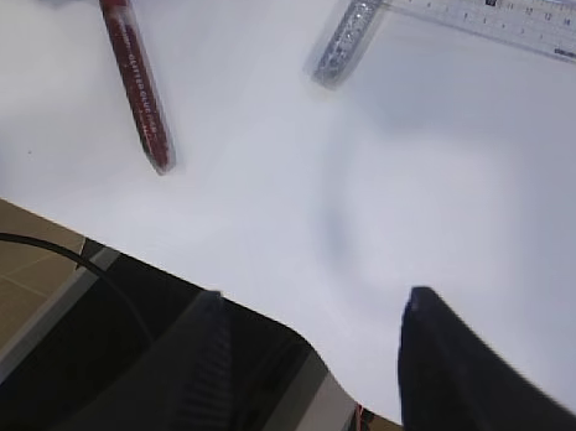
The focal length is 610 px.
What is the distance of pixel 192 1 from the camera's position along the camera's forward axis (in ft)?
1.14

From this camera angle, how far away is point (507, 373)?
0.09m

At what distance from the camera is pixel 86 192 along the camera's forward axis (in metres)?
0.38

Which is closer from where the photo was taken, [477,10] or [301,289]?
[477,10]

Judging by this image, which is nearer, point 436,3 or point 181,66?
point 436,3

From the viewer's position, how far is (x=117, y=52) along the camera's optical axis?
1.140 feet

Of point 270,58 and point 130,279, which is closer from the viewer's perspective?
point 270,58

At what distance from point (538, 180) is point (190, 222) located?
197mm

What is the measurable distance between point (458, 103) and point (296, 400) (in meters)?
0.59

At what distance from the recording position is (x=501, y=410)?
0.251 ft

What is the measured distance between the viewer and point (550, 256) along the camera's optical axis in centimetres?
32.0

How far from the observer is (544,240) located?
1.050 feet

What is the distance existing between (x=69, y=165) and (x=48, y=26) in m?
0.08

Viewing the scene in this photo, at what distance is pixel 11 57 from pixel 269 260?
20.1 cm

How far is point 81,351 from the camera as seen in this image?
0.62m

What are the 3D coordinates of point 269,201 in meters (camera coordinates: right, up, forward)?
(-0.011, 0.008, 0.351)

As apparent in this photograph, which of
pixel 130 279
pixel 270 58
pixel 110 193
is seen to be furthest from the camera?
pixel 130 279

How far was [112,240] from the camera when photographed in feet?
1.23

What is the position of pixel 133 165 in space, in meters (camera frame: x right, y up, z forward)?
(-0.092, 0.030, 0.367)

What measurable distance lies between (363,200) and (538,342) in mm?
120

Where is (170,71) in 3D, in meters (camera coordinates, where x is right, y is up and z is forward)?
(-0.069, 0.084, 0.355)

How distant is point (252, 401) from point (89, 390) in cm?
24.3

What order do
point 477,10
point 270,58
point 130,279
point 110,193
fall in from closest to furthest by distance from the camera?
point 477,10 < point 270,58 < point 110,193 < point 130,279
